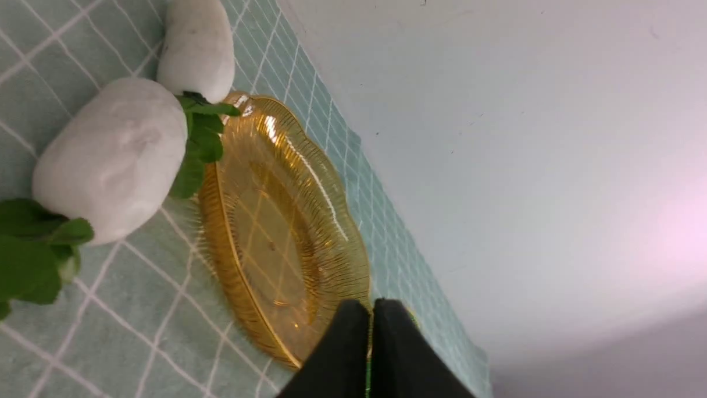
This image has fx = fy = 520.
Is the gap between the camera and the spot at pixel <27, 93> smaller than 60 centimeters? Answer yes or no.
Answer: yes
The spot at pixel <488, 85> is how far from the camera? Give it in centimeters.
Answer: 78.8
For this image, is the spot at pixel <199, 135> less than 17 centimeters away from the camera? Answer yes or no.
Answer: no
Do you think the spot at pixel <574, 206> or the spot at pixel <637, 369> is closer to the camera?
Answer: spot at pixel <574, 206>
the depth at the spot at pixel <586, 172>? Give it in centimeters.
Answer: 87.2
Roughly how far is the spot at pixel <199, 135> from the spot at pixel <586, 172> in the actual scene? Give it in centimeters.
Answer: 72.8
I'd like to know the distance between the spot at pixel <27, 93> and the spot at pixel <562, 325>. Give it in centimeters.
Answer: 109.1
